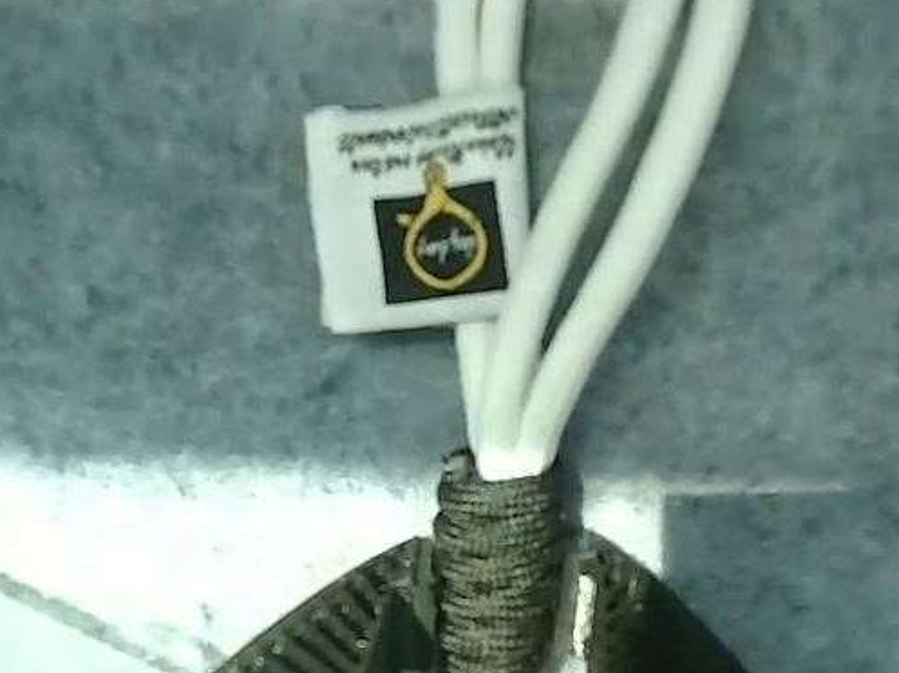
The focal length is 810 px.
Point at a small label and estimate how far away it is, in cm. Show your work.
Location: (418, 190)
Edge pixels: (411, 105), (432, 325)
Size in the image = √((432 − 411)² + (325 − 105)²) = 221 px
True size ≈ 2.8 cm
Distance from the camera = focal length × true size / size in the image = 810 × 2.8 / 221 = 10.3 cm
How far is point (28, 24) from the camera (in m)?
0.11
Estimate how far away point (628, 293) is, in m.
0.10
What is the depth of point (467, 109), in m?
0.10
